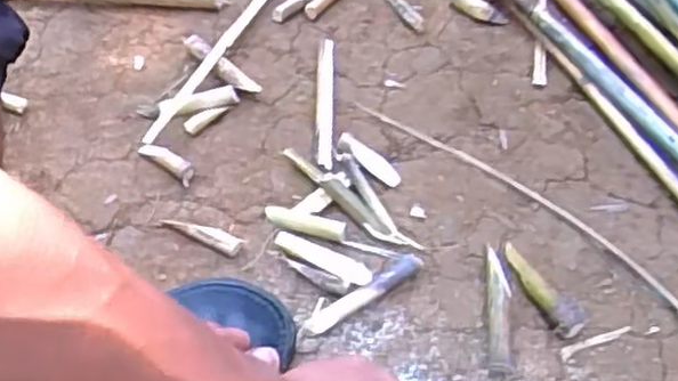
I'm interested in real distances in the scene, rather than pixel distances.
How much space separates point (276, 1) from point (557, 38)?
259 mm

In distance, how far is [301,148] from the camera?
683 mm

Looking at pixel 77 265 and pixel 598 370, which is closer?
pixel 77 265

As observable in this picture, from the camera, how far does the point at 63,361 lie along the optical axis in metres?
0.320

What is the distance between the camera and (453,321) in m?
0.600

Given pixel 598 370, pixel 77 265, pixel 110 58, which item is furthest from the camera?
pixel 110 58

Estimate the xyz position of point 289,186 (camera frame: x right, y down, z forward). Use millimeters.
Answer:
(-40, -3, 659)

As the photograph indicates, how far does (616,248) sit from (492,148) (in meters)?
0.127

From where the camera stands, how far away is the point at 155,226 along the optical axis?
2.108 feet

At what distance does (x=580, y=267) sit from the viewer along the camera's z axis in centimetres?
62.5

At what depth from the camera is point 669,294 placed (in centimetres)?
61.3

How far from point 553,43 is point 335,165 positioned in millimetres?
231

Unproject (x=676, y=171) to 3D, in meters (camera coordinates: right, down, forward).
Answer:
(0.267, -0.015, 0.663)

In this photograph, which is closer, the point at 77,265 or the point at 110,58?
the point at 77,265

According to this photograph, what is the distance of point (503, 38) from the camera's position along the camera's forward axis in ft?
2.465

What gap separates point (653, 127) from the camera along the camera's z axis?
0.678 m

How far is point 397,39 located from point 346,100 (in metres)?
0.086

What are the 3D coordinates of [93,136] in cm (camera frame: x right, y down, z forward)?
(-21.1, -4.7, 69.3)

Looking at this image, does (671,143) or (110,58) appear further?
(110,58)

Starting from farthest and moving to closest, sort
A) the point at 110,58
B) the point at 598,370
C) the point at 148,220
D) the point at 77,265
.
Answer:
the point at 110,58
the point at 148,220
the point at 598,370
the point at 77,265

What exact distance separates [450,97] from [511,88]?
0.180 feet

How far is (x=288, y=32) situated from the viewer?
75.8 centimetres

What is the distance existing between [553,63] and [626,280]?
8.24 inches
